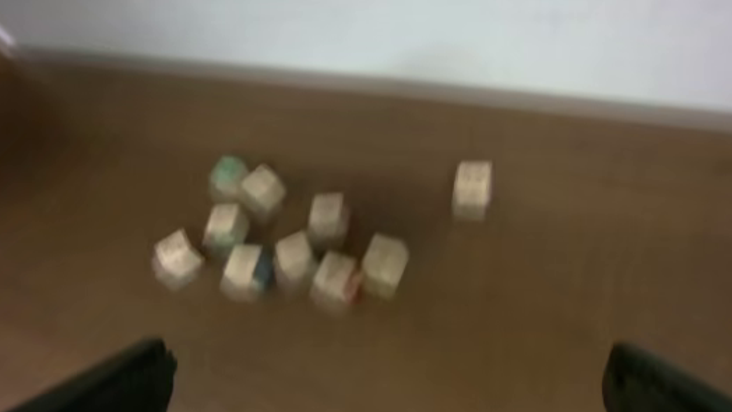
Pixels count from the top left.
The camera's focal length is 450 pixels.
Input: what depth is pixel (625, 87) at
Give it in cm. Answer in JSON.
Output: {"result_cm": 46.2}
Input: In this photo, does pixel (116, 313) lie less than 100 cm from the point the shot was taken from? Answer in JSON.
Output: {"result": true}
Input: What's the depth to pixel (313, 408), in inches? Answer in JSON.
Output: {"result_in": 15.0}
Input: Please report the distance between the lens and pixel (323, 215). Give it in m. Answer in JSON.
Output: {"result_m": 0.451}
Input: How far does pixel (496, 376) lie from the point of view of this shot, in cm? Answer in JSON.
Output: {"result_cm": 35.9}
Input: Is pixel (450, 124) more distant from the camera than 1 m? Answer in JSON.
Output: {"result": false}
